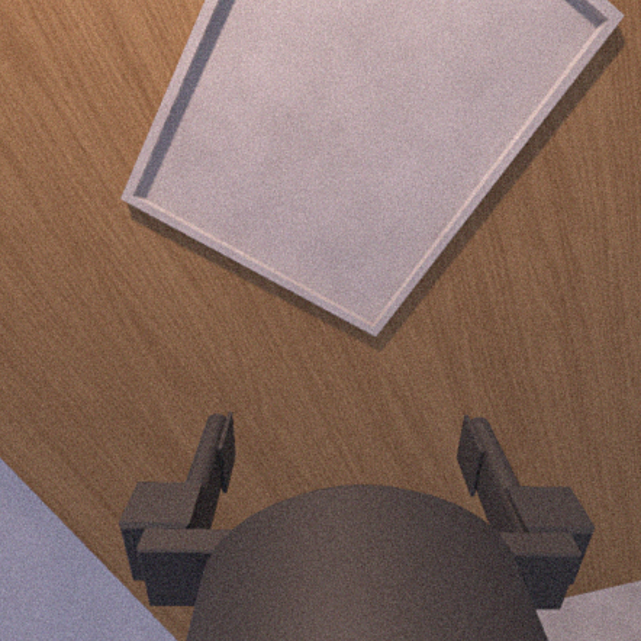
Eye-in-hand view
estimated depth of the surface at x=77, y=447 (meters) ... 0.516
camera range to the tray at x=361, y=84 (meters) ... 0.331
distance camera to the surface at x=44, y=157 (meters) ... 0.359
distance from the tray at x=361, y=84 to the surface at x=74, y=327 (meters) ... 0.349
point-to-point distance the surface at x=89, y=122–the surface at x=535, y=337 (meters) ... 0.451
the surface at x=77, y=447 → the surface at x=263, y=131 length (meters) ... 0.410
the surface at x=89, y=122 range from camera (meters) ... 0.346
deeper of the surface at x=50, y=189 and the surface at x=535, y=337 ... surface at x=535, y=337
